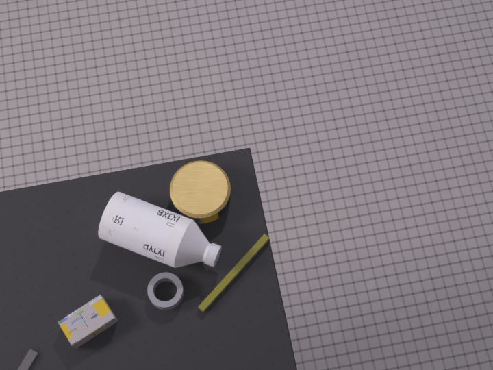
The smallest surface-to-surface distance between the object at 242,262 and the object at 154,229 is 0.9 inches.
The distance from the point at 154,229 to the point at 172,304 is 4.2 inches.
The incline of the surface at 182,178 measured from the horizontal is 0°.
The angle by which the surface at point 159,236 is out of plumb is 74°.
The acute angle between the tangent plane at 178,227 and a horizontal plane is 17°.
